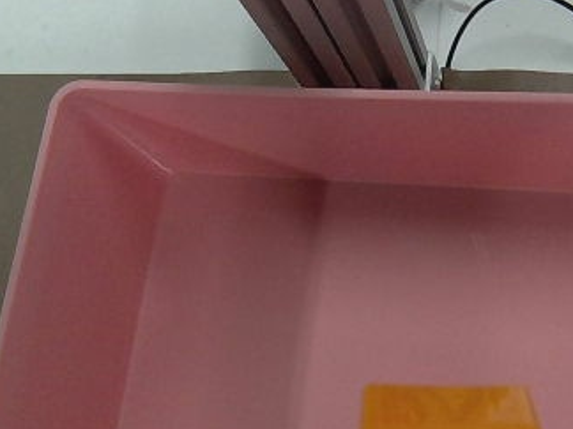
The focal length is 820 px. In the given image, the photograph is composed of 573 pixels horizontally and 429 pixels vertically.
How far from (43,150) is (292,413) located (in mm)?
176

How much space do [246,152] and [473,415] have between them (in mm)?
309

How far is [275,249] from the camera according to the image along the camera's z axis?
17.64 inches

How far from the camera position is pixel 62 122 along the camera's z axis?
1.303ft

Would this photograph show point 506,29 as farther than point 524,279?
Yes

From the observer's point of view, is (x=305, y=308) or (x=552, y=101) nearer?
(x=552, y=101)

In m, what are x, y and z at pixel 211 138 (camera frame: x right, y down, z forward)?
(-0.038, -0.039, 0.422)

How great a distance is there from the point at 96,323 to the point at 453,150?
0.20 m

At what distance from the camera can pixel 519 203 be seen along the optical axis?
1.349 feet

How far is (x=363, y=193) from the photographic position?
1.446 feet

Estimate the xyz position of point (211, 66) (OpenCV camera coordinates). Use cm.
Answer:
(-5.6, -11.2, 62.6)

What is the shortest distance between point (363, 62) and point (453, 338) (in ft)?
0.47

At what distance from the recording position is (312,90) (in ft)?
1.16

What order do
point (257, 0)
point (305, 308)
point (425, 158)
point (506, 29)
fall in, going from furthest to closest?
point (506, 29), point (305, 308), point (425, 158), point (257, 0)

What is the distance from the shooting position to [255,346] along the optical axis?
1.431 feet

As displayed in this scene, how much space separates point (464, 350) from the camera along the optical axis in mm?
400

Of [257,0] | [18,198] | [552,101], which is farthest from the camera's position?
[18,198]

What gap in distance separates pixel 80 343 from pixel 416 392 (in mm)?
299

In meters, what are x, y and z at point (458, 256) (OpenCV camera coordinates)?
(0.088, 0.022, 0.414)

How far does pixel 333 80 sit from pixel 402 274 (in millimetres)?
106

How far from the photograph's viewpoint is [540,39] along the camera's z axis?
0.55 metres

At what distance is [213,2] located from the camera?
2.108 feet

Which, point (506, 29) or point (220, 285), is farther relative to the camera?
point (506, 29)
